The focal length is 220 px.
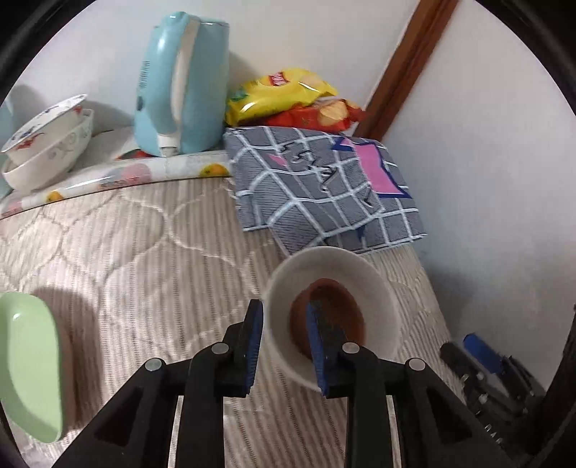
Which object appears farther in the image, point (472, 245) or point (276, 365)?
point (472, 245)

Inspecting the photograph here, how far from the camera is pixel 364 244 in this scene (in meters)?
0.28

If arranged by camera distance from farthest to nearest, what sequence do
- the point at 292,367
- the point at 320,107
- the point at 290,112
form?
the point at 290,112 > the point at 320,107 > the point at 292,367

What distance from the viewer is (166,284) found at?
0.621ft

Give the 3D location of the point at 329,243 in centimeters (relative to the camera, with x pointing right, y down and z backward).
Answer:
(5.2, -0.8, -25.4)

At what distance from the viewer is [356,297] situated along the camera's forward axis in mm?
197

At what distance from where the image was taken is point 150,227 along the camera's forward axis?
214mm

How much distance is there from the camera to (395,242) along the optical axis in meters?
0.28

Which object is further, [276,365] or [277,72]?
[277,72]

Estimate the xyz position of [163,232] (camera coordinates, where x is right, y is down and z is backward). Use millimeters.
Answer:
(-132, -20, -217)

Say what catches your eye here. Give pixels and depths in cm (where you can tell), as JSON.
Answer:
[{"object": "white bowl", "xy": [374, 288], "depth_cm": 19.1}, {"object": "folded grey checked cloth", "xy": [324, 187], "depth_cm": 26.3}, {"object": "light blue kettle", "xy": [183, 86], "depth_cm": 18.8}, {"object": "green plate", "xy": [28, 363]}, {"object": "fruit-print mat", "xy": [118, 176], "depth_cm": 20.8}, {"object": "brown bowl", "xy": [342, 306], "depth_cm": 18.9}]

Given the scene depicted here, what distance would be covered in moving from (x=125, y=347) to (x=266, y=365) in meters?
0.13

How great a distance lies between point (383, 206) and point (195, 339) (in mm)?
287

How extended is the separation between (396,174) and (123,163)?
404 mm

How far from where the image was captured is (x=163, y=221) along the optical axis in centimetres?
22.2

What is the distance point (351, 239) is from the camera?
27.3 centimetres

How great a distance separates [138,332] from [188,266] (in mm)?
83

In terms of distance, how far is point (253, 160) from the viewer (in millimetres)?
215
